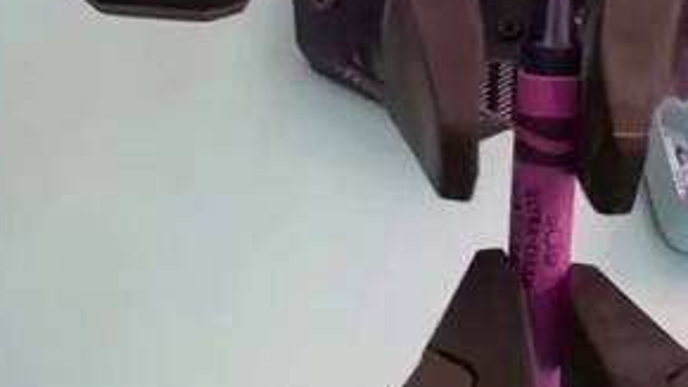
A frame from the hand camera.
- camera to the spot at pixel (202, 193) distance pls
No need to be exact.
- about 43 cm
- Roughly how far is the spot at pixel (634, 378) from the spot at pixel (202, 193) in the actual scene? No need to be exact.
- about 38 cm
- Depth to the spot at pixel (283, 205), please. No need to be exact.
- about 46 cm
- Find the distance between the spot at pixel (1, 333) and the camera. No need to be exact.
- about 35 cm
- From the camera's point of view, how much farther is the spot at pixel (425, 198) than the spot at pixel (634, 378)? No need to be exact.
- about 45 cm
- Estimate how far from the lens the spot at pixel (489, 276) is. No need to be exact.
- about 9 cm
